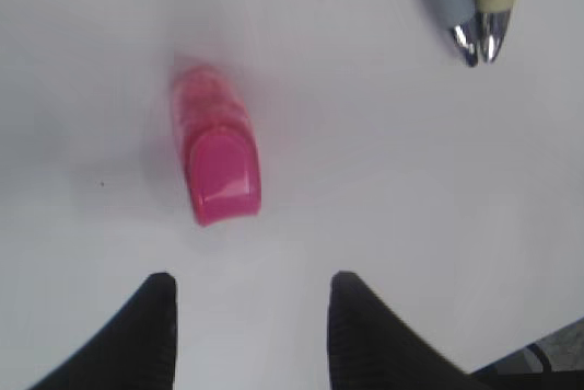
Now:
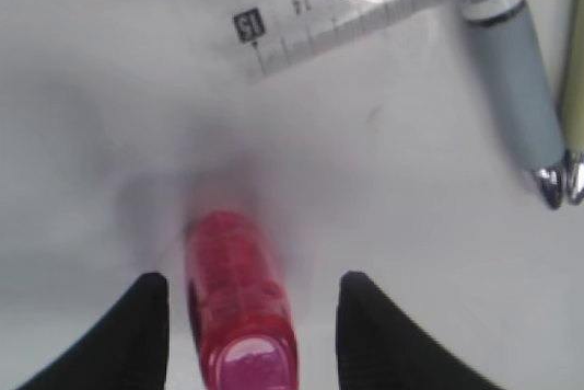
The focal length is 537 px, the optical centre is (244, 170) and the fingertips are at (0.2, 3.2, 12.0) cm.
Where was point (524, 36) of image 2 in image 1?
out of view
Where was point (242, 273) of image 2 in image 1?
[213, 98]
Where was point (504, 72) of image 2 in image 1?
out of view
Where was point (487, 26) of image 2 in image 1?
out of view
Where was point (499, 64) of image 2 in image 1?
out of view
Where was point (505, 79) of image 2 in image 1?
out of view
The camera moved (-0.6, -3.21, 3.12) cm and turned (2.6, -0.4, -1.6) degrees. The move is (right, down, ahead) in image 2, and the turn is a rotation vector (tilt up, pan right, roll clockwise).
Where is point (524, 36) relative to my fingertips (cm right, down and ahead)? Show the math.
Same point in image 1: out of view, so can't triangulate
Depth by eye: about 10.8 cm
Right of the camera = (x - centre x) * depth / focal length = (524 - 244) * 10.8 / 537 = 5.6 cm
Down from the camera = (y - centre y) * depth / focal length = (36 - 170) * 10.8 / 537 = -2.7 cm
From the fingertips = (right, down, depth) - fingertips = (5.6, -2.7, 10.8) - (0.2, 3.2, 12.0) = (5.4, -5.9, -1.2) cm
Is that point where the fingertips would close? no
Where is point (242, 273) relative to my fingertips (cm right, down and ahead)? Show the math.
Same point in image 1: (213, 98)
Lens distortion: small
Without the rotation = (213, 98) rotated by (-2.6, 0.4, 1.6) degrees = (219, 122)
Disparity in y = 122 - 273 = -151 px
Pixels from centre = 122 - 170 = -48 px
Depth = (focal length * move down - pixels from centre * move ahead) / disparity = (537 * (-3.21) - (-48) * 3.12) / (-151) = (-1723.77 - (-149.76)) / (-151) = -1574.01 / (-151) = 10.4 cm
Right of the camera = (x - centre x) * depth / focal length = (242 - 244) * 10.4 / 537 = 0.0 cm
Down from the camera = (y - centre y) * depth / focal length = (273 - 170) * 10.4 / 537 = 2.0 cm
From the fingertips = (right, down, depth) - fingertips = (0.0, 2.0, 10.4) - (0.2, 3.2, 12.0) = (-0.2, -1.2, -1.6) cm
Is that point where the fingertips would close? maybe
